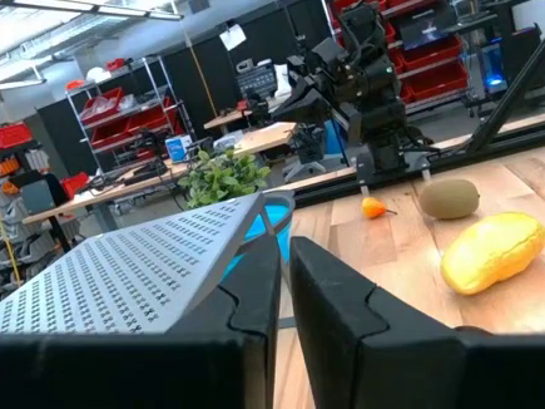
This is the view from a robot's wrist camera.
Q1. How far in front of the tool tip does the yellow fruit at 493,251 sit along the tool axis, ignoring sideways offset? A rough figure will do.
A1. 24 cm

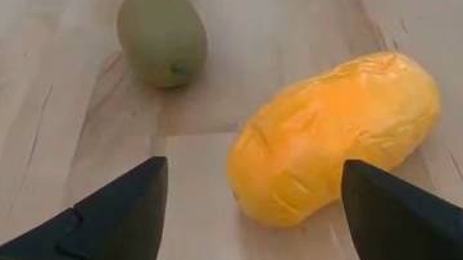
Q2. How far in front of the tool tip does the yellow oblong fruit at 359,113 sit along the tool axis, ignoring sideways offset? A rough figure will do.
A2. 6 cm

